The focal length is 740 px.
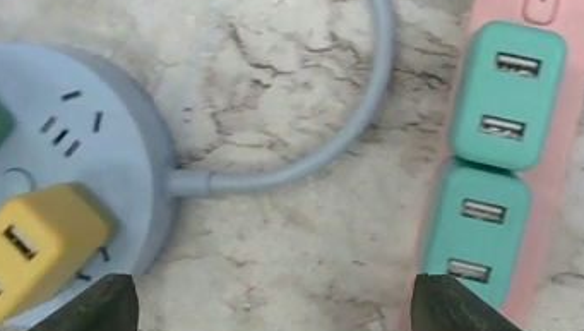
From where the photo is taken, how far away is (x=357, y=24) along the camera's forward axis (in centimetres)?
28.5

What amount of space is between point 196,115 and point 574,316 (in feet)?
0.549

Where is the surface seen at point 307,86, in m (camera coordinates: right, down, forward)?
(0.006, -0.030, 0.290)

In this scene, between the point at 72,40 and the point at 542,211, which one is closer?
the point at 542,211

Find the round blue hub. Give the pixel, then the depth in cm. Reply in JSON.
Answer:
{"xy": [93, 150], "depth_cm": 27.5}

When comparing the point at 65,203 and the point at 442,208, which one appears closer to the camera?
the point at 442,208

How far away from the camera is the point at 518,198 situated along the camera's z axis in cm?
21.0

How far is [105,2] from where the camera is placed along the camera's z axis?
0.300m

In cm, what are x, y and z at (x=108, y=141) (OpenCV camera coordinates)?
(-6.7, -0.9, 27.4)

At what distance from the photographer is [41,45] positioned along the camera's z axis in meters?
0.277

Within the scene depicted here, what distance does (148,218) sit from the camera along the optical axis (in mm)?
274

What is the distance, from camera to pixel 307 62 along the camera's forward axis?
28.9 cm

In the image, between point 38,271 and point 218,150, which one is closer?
point 38,271

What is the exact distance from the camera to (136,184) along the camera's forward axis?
10.76 inches

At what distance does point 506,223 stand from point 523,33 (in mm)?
53

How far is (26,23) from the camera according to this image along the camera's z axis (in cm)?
30.5

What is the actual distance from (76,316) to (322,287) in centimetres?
18.7
